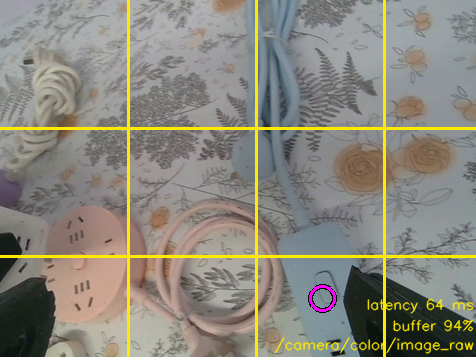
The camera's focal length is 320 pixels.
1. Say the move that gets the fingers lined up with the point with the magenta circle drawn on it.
right: 72 mm, down: 77 mm
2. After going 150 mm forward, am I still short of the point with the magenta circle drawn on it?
no
